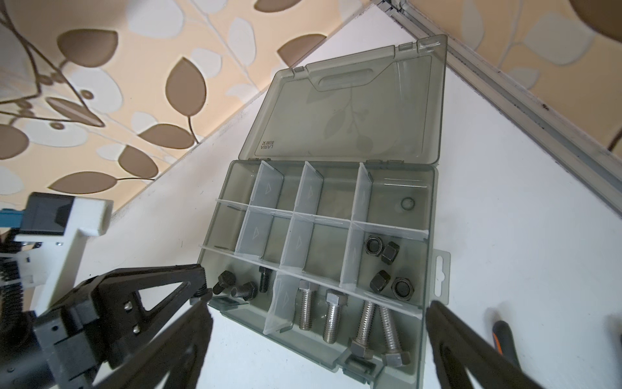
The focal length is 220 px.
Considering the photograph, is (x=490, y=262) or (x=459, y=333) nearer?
(x=459, y=333)

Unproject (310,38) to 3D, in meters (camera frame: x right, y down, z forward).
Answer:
(-0.016, -0.285, 0.441)

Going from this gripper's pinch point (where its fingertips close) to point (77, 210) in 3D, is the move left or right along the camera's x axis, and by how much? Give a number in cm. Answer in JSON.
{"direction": "left", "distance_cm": 21.4}

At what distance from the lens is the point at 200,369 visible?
88mm

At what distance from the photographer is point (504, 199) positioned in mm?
223

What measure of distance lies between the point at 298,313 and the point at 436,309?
0.730ft

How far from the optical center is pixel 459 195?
0.796ft

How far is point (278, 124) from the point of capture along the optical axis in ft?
1.272

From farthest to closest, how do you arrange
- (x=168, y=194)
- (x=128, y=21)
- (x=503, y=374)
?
(x=168, y=194)
(x=128, y=21)
(x=503, y=374)

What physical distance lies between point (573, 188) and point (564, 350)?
13.3 cm

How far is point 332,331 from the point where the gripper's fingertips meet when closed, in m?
0.171

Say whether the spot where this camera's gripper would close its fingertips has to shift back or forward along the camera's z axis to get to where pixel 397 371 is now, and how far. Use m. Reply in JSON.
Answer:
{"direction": "forward", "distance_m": 0.117}

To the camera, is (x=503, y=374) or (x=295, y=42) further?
(x=295, y=42)

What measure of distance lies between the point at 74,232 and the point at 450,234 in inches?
14.10

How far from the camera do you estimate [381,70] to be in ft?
1.102

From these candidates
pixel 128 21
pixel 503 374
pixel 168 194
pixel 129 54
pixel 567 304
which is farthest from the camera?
pixel 168 194

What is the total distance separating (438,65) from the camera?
29.1 centimetres

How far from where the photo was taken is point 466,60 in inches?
13.38

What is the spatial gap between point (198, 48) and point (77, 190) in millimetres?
425

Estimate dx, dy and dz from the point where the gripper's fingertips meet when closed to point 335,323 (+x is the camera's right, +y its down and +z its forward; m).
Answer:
(0.020, 0.086, 0.143)

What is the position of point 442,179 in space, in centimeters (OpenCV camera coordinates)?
(14.6, -1.0, 25.7)

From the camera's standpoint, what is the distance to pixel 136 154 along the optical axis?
0.488 m

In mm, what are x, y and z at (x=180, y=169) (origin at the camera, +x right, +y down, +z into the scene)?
(-313, -42, 493)

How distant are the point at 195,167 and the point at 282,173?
0.242m

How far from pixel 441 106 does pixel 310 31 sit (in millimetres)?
311

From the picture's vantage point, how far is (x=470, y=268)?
0.712ft

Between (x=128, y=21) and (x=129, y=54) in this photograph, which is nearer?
(x=128, y=21)
